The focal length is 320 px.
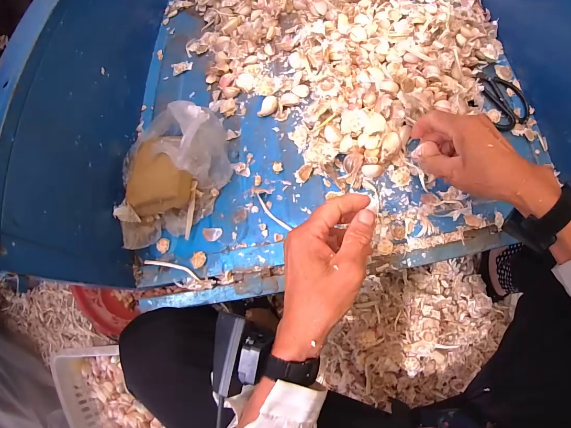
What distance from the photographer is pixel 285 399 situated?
22.1 cm

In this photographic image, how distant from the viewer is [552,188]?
0.210 metres

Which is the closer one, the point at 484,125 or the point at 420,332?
the point at 484,125

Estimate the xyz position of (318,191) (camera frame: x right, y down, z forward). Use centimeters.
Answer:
(3.9, -2.7, 38.3)

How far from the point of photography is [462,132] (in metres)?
0.256

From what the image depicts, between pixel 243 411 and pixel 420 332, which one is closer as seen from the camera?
pixel 243 411

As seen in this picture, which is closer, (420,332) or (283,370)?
(283,370)

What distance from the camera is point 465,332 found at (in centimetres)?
46.1

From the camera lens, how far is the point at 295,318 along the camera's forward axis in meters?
0.241

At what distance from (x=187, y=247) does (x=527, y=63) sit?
22.06 inches

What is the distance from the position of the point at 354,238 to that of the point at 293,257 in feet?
0.171

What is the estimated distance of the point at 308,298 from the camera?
0.787 ft

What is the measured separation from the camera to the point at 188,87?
46.7 cm

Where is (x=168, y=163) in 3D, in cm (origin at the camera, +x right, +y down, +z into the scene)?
(-14.5, -5.9, 37.0)

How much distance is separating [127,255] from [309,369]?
11.11 inches

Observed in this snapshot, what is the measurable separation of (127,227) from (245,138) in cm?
19.5

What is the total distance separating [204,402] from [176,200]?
21.2cm

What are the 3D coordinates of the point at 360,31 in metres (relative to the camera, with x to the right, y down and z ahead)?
(0.093, -0.269, 0.412)

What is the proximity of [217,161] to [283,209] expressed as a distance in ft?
0.324

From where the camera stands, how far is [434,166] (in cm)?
30.2

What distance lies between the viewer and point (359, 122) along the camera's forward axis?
372 millimetres
